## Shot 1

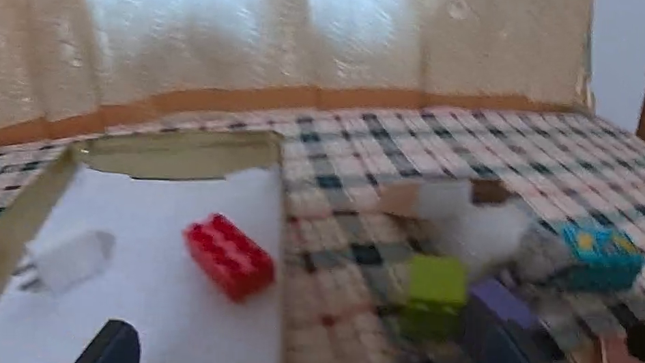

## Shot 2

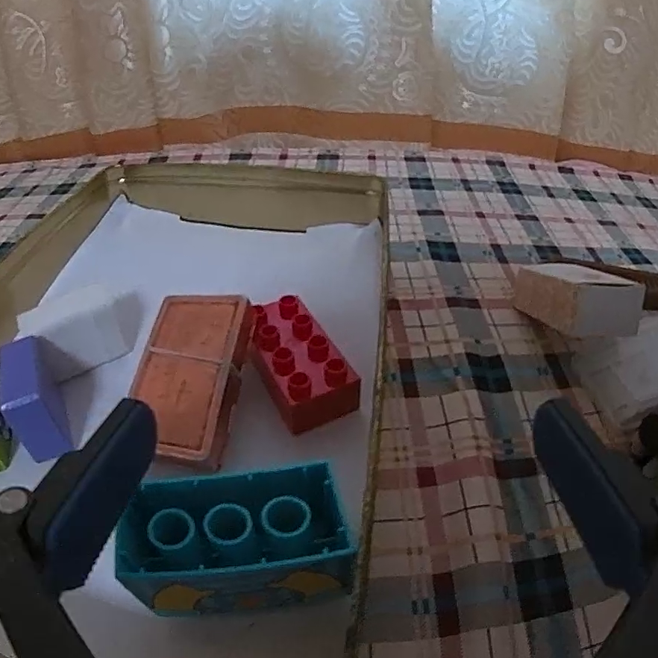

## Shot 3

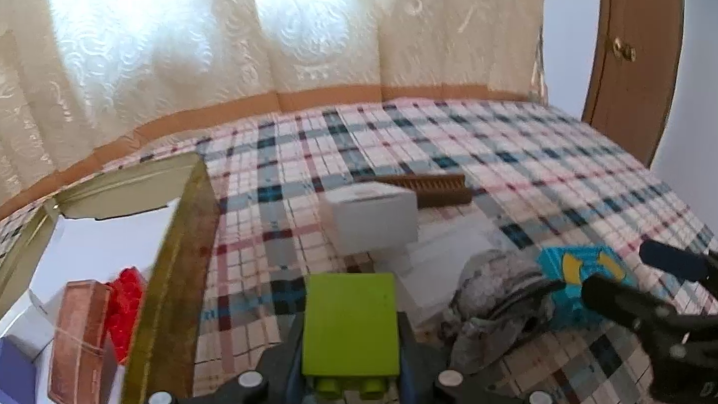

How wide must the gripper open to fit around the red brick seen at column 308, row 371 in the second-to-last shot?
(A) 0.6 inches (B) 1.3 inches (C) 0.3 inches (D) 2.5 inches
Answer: B
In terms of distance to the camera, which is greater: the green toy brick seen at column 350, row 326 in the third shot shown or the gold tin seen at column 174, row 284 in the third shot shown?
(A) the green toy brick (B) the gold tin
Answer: B
